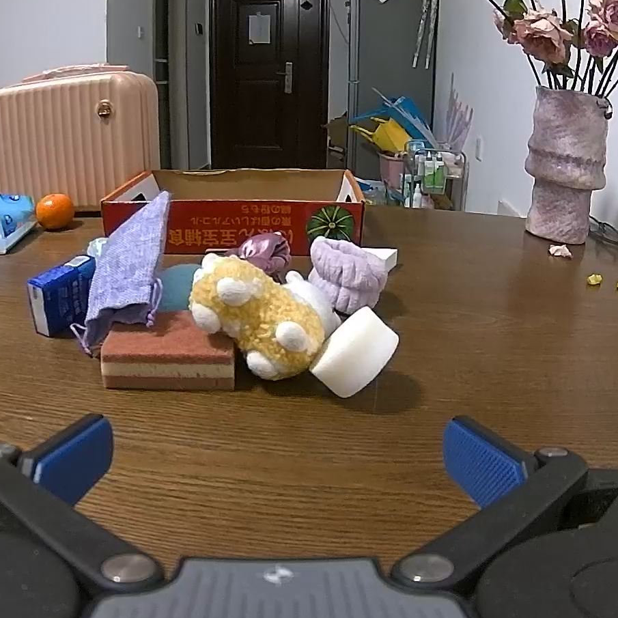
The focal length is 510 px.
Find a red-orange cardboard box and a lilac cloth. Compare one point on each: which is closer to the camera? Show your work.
Red-orange cardboard box: pixel (219, 209), depth: about 59.0 cm
Lilac cloth: pixel (348, 273), depth: about 45.2 cm
Comparison: 45.2 < 59.0
Closer: lilac cloth
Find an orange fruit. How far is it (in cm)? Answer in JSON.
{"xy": [57, 209], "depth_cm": 71.6}
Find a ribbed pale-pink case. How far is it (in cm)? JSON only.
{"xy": [75, 132], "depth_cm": 73.1}
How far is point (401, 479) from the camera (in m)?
0.276
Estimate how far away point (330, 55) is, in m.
4.440
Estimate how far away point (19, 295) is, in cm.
50.9
